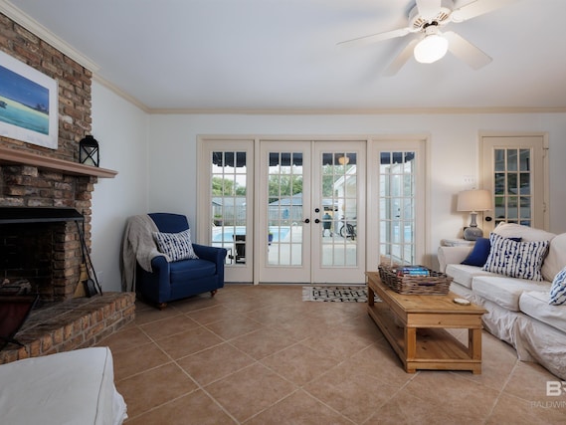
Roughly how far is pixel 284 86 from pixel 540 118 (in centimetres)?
349

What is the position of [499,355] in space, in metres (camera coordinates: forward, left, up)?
(1.85, -1.57, -1.04)

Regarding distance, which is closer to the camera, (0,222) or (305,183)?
(0,222)

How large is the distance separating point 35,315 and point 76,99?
6.14 ft

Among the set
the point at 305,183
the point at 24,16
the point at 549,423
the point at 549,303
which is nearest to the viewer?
the point at 549,423

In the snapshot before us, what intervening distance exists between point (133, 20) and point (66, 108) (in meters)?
1.04

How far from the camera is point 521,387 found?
151 centimetres

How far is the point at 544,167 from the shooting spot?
3.41 metres

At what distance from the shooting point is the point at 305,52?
91.7 inches

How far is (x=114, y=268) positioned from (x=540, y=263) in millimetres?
4293

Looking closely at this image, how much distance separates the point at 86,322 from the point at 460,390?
2529 mm

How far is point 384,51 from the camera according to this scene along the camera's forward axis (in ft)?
7.45

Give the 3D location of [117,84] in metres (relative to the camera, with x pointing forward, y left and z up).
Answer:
(3.03, 1.83, 1.43)

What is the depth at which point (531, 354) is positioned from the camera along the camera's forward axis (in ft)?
5.83

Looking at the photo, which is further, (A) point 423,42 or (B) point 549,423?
(A) point 423,42

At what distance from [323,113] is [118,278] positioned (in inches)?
130

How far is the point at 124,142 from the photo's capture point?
3.28 m

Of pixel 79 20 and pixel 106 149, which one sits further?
pixel 106 149

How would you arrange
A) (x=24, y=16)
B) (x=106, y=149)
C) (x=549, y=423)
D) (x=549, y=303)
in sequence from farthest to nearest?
(x=106, y=149) > (x=24, y=16) > (x=549, y=303) > (x=549, y=423)

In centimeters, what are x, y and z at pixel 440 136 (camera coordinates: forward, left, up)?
(352, -215, 103)

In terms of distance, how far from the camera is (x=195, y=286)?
9.67 ft

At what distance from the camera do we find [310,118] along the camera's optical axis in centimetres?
367

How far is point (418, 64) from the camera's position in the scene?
247 cm
